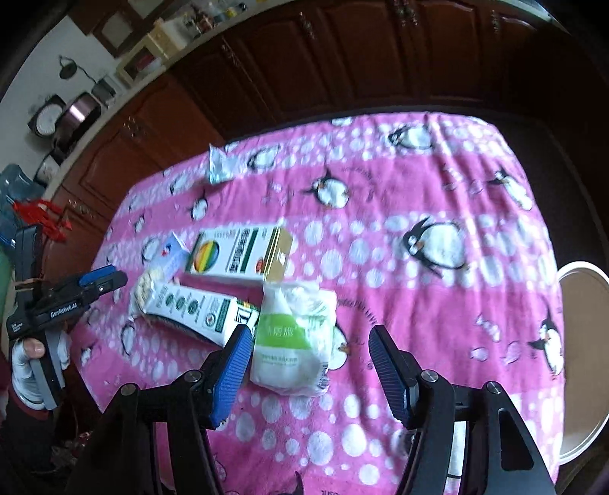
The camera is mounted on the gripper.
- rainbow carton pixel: (x=238, y=253)
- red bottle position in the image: red bottle not found
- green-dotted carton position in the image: (x=198, y=308)
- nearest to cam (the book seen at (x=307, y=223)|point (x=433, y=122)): not in view
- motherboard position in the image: can't see any motherboard
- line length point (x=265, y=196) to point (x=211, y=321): 15.8 cm
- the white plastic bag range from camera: 14.5 cm
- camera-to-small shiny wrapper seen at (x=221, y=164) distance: 27.1 cm
